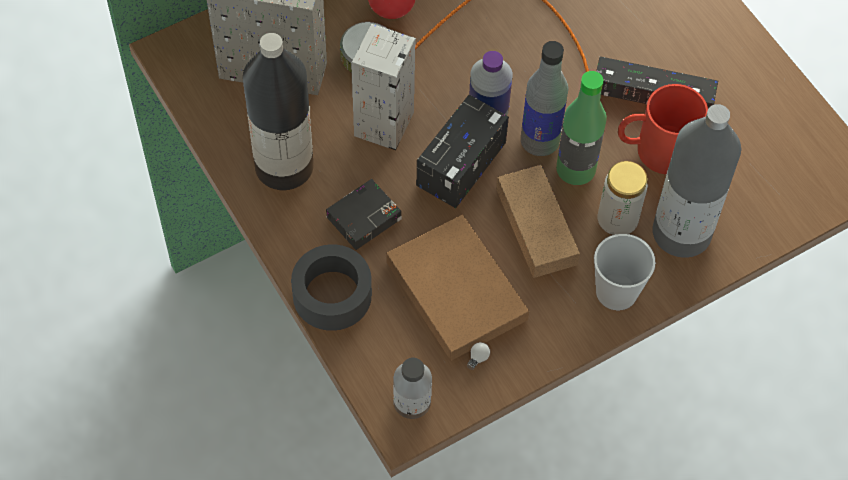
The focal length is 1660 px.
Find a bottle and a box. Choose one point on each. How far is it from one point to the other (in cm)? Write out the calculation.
Bottle: pixel (545, 103), depth ≈ 238.1 cm
Box: pixel (457, 287), depth ≈ 235.7 cm
Offset in the image plane ≈ 29.2 cm
Depth offset = 238.1 − 235.7 = 2.4 cm
Distance = √(offset in the image plane² + depth offset²) = √(29.2² + 2.4²) = 29.3 cm
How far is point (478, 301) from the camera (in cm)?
234.7
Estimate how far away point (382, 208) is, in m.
2.423
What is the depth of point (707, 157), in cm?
220.5
